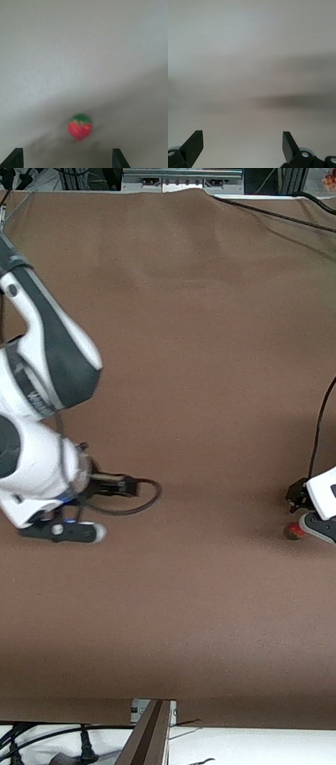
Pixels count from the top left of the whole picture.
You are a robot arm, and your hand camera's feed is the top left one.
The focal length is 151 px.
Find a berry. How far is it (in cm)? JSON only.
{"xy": [80, 127], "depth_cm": 19.7}
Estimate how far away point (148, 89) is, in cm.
22.4
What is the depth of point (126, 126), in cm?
22.0
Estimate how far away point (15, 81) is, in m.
0.205
